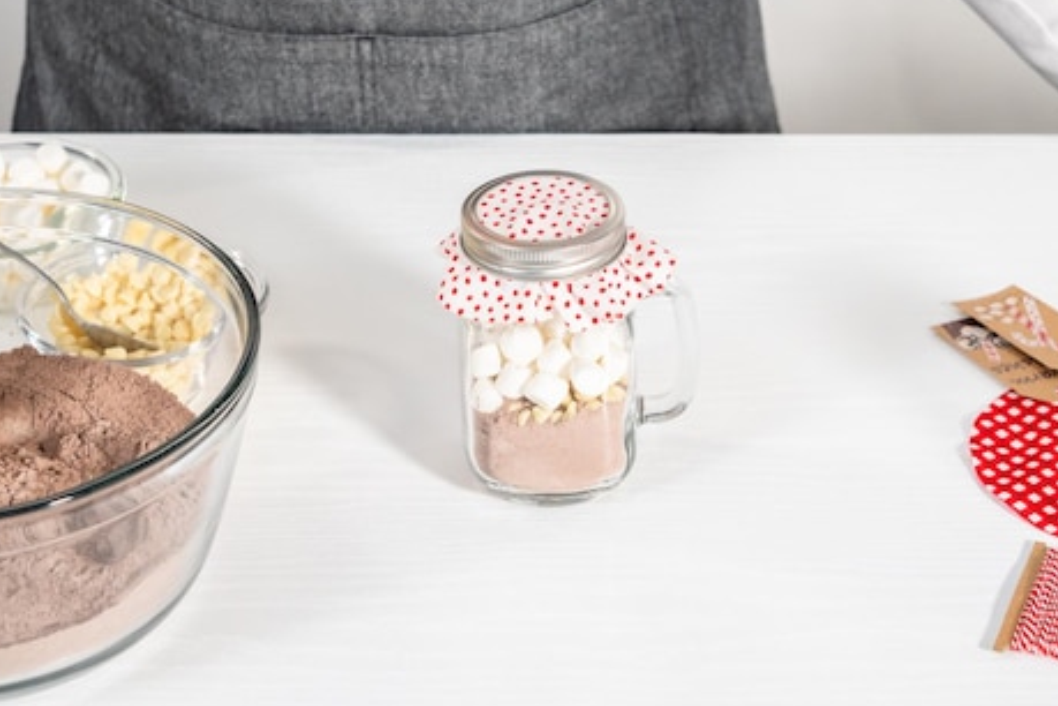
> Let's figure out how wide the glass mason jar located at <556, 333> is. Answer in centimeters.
9.8 cm
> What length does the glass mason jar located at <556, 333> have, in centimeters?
Roughly 13.8 cm.
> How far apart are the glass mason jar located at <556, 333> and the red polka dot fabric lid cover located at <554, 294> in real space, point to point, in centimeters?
2.4 cm or so.
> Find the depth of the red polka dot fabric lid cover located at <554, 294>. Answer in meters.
Looks like 1.084 m.
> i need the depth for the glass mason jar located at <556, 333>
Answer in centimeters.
Somewhere near 110.1 cm.
